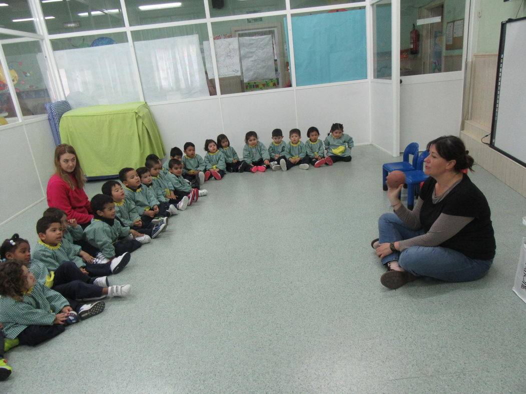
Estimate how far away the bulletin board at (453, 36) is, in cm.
455.5
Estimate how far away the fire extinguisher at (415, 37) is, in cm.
465.6
